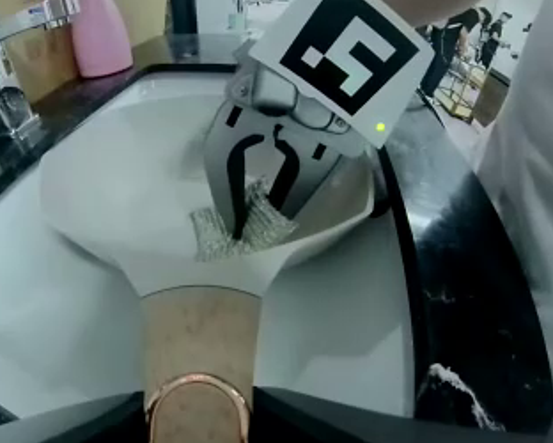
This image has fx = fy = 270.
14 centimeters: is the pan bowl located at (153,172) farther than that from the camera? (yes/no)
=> yes
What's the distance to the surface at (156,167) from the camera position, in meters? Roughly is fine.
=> I'd estimate 0.28 meters.
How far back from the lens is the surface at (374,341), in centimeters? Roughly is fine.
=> It's 13 centimeters away.
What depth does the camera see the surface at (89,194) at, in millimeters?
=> Approximately 203 millimeters.
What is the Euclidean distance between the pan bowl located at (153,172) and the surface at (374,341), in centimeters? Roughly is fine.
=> It comes to 26 centimeters.
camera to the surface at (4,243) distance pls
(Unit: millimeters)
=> Close to 140 millimeters.
